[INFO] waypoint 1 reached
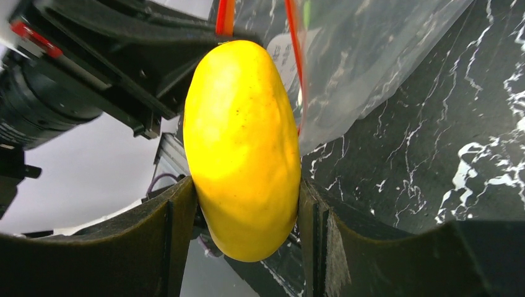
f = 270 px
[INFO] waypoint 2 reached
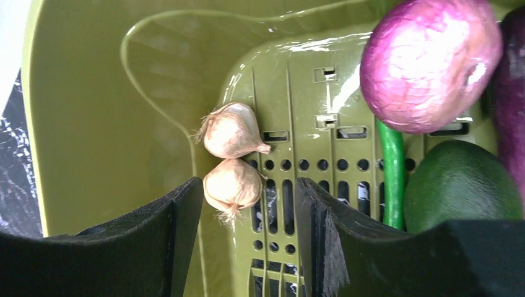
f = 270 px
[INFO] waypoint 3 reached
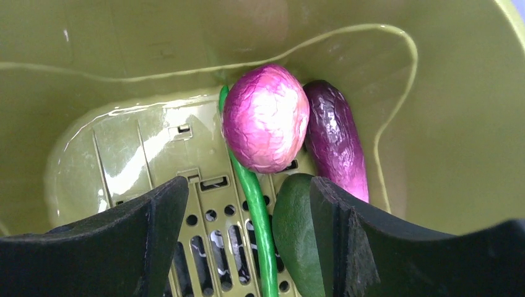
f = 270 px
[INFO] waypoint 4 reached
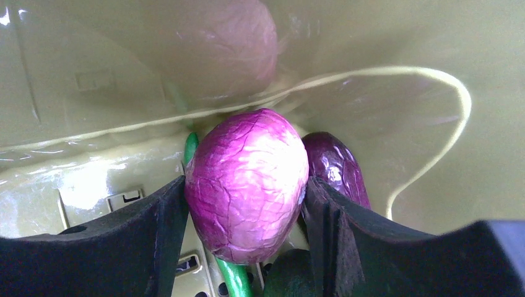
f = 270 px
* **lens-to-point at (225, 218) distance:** 10.8 cm.
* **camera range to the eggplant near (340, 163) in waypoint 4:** 15.2 cm.
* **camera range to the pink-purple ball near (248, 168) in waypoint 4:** 10.9 cm.
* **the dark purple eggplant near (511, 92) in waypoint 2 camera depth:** 13.7 cm.
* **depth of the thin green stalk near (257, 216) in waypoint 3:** 21.9 cm.
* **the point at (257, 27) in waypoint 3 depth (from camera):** 14.5 cm.
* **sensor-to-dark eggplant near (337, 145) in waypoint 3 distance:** 20.6 cm.
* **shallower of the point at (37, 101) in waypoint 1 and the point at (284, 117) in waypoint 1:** The point at (284, 117) in waypoint 1.
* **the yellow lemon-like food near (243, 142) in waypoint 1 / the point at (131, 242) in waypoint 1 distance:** 5.8 cm.
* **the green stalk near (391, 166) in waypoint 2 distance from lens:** 18.8 cm.
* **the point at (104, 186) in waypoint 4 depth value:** 14.6 cm.
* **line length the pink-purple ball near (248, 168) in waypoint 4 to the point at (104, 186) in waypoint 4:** 8.9 cm.
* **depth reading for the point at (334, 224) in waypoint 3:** 10.1 cm.
